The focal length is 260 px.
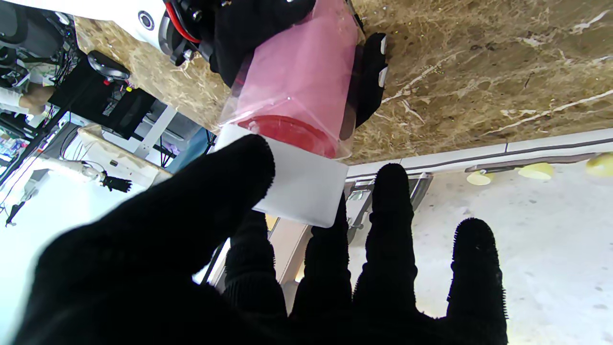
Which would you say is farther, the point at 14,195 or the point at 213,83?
the point at 14,195

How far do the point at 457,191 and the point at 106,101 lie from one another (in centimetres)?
253.9

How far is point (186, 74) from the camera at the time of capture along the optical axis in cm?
59.8

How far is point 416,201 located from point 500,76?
272 millimetres

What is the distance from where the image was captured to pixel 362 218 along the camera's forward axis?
63.3cm

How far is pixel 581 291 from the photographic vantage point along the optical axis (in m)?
0.286

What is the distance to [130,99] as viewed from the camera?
7.128 feet

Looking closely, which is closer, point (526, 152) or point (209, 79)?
point (526, 152)

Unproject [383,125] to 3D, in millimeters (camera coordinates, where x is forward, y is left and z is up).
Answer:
(542, -153, 106)

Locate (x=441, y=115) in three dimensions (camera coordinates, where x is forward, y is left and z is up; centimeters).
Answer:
(46.5, -23.3, 10.9)

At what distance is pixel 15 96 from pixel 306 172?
3.076 m

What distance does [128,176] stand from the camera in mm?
2211

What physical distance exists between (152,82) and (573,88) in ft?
2.780

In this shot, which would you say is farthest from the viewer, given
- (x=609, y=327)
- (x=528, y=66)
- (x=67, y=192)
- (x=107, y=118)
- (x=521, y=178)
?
(x=67, y=192)

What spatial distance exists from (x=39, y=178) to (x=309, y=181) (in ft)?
11.620

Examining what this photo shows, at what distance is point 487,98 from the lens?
0.404 m

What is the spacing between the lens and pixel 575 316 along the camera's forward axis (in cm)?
27.7

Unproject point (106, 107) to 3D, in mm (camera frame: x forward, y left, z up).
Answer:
(2052, 1618, 546)

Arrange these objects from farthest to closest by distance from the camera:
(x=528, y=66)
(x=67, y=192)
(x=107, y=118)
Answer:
(x=67, y=192)
(x=107, y=118)
(x=528, y=66)

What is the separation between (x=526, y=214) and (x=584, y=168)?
104 millimetres

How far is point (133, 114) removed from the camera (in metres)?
2.178

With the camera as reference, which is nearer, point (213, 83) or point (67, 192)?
point (213, 83)

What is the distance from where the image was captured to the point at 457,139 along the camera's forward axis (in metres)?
0.509
